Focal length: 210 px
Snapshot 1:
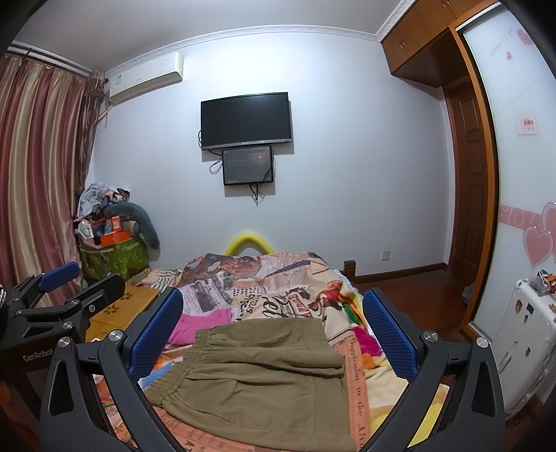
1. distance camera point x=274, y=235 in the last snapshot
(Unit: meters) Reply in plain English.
About 1.82 m from the camera.
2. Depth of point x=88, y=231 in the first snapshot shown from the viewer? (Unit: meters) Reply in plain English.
It's 1.45 m away.
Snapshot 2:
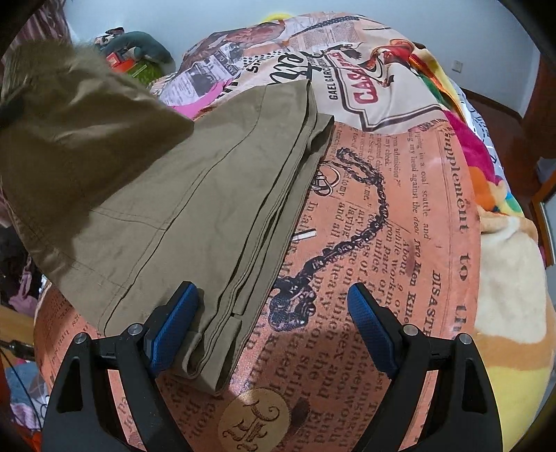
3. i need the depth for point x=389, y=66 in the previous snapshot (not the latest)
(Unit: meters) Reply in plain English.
Its depth is about 1.43 m.
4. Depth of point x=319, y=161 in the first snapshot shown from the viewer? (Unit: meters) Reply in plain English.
I'd estimate 1.68 m.
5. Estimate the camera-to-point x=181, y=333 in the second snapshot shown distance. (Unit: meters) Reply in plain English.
Depth: 0.08 m.
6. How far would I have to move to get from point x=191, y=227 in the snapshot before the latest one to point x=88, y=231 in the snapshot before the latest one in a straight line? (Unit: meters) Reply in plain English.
That's roughly 1.05 m.
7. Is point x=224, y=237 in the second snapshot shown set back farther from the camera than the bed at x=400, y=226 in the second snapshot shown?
No
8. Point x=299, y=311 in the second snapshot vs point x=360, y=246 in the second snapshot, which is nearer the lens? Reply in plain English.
Point x=299, y=311 in the second snapshot, I think.
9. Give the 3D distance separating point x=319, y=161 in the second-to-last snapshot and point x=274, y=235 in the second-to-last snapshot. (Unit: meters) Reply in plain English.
About 0.73 m.
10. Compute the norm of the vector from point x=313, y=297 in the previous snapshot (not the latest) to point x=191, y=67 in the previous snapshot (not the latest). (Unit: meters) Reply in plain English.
About 2.15 m.
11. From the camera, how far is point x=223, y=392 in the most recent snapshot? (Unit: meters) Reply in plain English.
Maybe 0.08 m.
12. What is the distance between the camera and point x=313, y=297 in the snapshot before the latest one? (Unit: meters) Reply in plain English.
I'd say 0.74 m.
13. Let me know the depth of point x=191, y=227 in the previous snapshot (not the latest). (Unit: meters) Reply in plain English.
The depth is 1.81 m.
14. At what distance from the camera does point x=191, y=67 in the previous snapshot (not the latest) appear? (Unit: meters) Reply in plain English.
Looks like 1.49 m.
